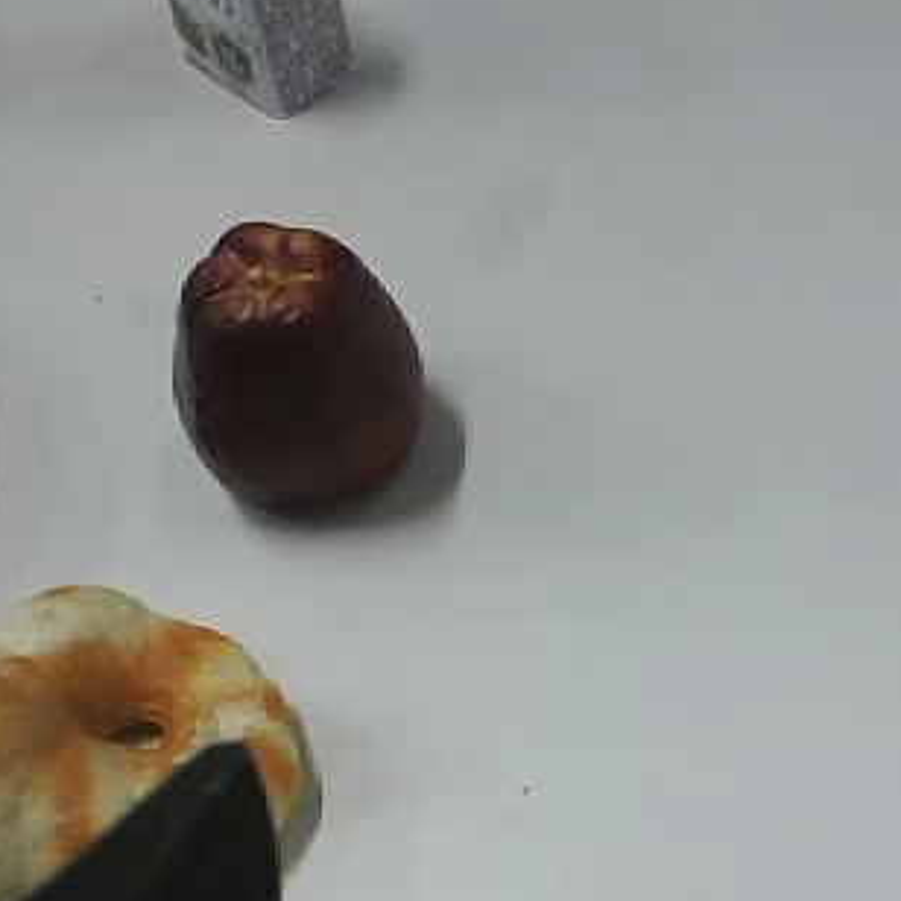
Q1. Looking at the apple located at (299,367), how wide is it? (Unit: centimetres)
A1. 6.9

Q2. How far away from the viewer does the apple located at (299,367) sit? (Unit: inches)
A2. 15.1

